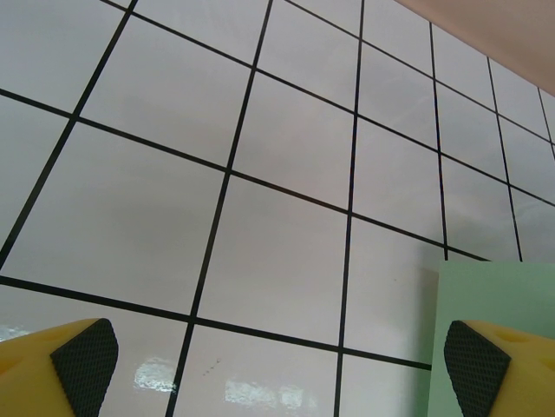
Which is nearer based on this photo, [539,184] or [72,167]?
[72,167]

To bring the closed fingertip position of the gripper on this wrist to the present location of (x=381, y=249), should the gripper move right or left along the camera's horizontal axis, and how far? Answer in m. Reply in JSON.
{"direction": "right", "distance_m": 0.081}

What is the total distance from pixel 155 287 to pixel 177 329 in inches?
1.03

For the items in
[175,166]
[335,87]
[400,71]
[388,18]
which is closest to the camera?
[175,166]

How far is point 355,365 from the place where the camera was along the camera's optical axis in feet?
0.737

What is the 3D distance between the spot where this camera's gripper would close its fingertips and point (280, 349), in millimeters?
125

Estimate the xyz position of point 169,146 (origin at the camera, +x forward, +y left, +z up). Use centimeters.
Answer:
(22.6, 7.0, 4.2)

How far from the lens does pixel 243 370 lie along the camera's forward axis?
196 millimetres

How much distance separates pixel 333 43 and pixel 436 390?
306mm

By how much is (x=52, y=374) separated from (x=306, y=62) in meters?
0.298

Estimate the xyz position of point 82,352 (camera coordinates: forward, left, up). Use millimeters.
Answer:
(80, 46, -34)

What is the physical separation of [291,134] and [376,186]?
0.085m

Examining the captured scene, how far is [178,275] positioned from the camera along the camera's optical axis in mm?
200

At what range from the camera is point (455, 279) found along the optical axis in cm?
24.5

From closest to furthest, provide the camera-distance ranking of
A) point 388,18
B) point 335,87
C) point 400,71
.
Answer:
point 335,87 < point 400,71 < point 388,18

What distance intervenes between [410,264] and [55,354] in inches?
10.04

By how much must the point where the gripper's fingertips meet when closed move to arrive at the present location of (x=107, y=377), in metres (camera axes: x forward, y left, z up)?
(-0.003, 0.047, -0.010)

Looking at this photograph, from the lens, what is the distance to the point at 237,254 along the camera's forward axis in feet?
0.717

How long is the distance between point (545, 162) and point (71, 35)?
0.509 m

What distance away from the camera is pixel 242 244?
222mm

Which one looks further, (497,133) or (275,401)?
(497,133)

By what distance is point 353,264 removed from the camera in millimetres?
252

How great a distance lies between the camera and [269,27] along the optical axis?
0.995 ft

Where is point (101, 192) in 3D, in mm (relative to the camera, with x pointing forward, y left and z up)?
(199, 101, 11)

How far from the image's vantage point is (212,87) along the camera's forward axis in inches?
10.10

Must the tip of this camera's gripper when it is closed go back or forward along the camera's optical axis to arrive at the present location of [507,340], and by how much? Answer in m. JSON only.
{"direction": "back", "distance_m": 0.018}

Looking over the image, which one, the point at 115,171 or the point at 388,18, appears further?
the point at 388,18
